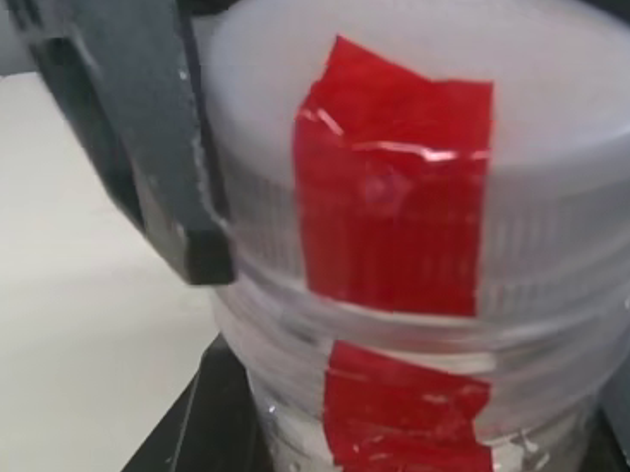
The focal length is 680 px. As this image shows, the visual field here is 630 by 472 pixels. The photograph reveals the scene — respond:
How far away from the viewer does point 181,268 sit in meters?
0.05

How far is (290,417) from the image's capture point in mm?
58

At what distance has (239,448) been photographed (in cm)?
6.1

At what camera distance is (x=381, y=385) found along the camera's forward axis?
52mm

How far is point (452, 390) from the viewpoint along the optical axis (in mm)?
51

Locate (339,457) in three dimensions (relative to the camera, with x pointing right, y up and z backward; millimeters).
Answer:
(2, -18, -56)

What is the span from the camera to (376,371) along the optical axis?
0.05 m

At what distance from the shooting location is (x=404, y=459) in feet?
0.18

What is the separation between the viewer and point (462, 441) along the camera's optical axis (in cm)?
5.3

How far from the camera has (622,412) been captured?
6.0 centimetres
